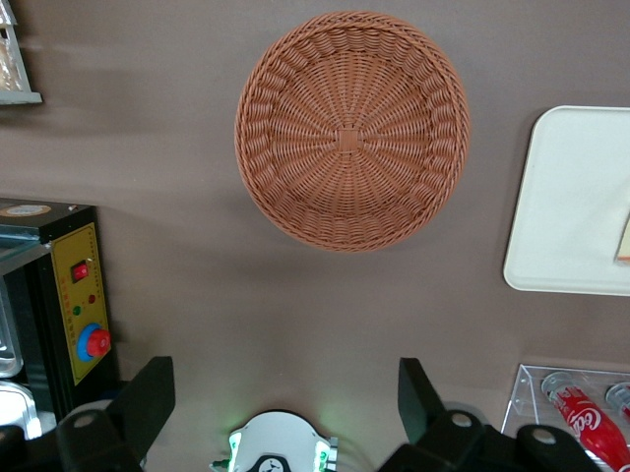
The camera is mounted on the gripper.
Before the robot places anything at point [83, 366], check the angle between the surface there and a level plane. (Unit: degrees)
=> 84
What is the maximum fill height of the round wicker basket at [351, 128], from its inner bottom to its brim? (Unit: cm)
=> 4.7
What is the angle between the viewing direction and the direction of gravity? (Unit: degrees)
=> 19
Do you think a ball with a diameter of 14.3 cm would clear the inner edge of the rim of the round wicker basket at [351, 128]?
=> yep
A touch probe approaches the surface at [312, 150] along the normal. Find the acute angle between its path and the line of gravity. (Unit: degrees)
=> 1
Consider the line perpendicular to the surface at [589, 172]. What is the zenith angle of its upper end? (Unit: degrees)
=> 1
